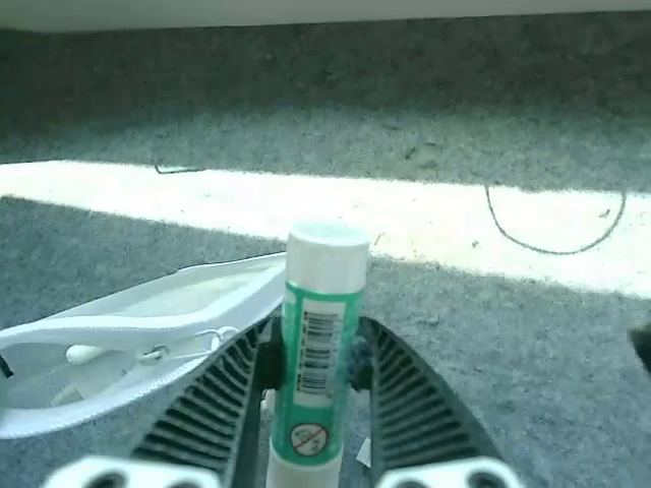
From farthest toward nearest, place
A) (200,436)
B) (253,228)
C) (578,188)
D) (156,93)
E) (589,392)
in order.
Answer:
1. (156,93)
2. (253,228)
3. (578,188)
4. (589,392)
5. (200,436)

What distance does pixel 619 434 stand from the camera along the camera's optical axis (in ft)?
0.92

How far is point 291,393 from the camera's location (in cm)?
11.9

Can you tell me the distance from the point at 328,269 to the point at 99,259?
1.251 ft

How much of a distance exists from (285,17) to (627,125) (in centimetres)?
31.4

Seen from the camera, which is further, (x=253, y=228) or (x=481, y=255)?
(x=253, y=228)

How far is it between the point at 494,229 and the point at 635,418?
14.8 centimetres

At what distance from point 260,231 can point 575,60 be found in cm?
28.8

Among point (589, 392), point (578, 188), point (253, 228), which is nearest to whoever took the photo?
point (589, 392)

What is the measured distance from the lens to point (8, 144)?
50.3cm

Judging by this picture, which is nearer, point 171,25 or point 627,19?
point 627,19

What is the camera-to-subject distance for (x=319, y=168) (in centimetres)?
39.4

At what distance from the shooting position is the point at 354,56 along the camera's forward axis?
1.381 feet

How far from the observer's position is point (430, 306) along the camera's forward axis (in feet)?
1.09

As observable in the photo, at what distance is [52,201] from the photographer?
46.0cm

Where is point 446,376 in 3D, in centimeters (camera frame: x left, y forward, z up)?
(-7.5, 31.6, -9.1)

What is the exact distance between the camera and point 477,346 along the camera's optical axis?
31.7cm

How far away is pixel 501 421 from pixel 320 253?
9.74 inches

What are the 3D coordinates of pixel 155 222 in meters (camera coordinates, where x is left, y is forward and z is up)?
(0.166, 0.421, 0.020)

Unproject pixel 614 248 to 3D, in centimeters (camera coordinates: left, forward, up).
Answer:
(-19.0, 31.5, -0.3)

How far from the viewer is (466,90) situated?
0.38m

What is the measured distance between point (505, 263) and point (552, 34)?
20.0 cm
